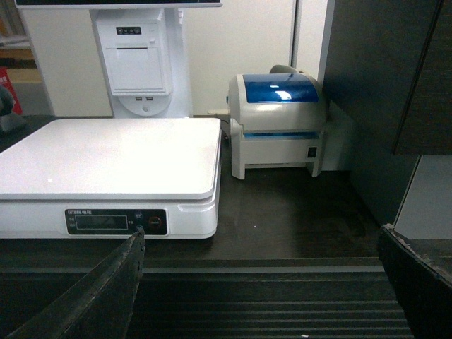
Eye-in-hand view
Query: Relative to my fingertips, how far to the side is the printer?
Result: right 0.070 metres
Query: In this picture, how far from the camera is the printer?
Result: 0.497 metres
